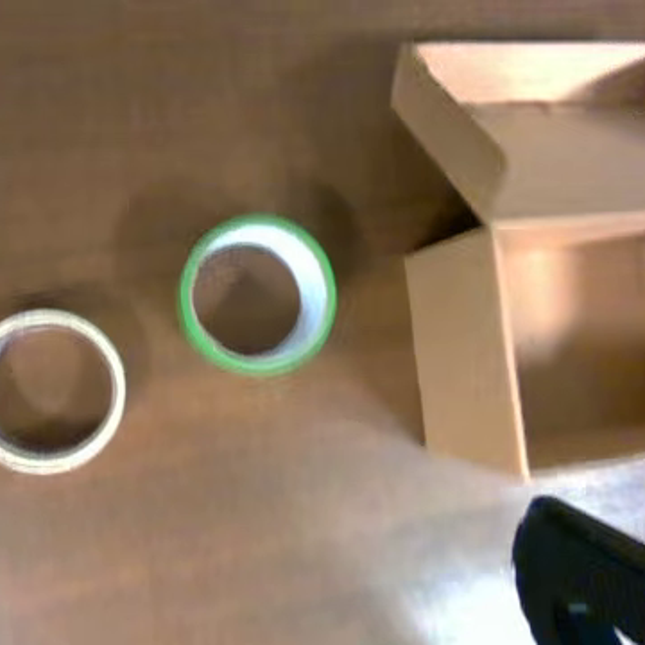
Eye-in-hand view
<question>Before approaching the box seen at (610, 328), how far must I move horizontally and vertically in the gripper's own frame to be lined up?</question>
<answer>Right by 26.9cm, down by 11.9cm.</answer>
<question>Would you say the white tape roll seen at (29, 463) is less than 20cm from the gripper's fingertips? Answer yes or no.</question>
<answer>No.</answer>
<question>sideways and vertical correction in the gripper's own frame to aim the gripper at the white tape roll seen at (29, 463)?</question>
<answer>Left by 12.2cm, down by 14.4cm.</answer>
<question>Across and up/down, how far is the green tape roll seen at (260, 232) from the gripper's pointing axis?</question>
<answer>Right by 0.9cm, down by 3.2cm.</answer>
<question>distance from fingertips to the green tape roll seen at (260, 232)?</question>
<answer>26.6cm.</answer>
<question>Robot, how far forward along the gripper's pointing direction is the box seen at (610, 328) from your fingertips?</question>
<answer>31.1cm.</answer>
